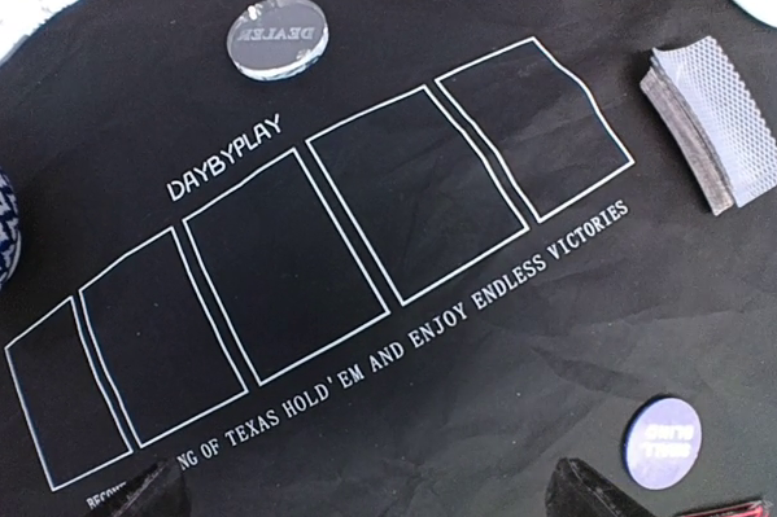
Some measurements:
how far sideways is the purple button @ column 663, row 441 from the tool tip
I need it in cm.
14.5 centimetres to the right, roughly.
Along the direction of approach, how far does the purple button @ column 663, row 441 lie ahead of the tips, in cm?
About 5.7 centimetres, forward only.
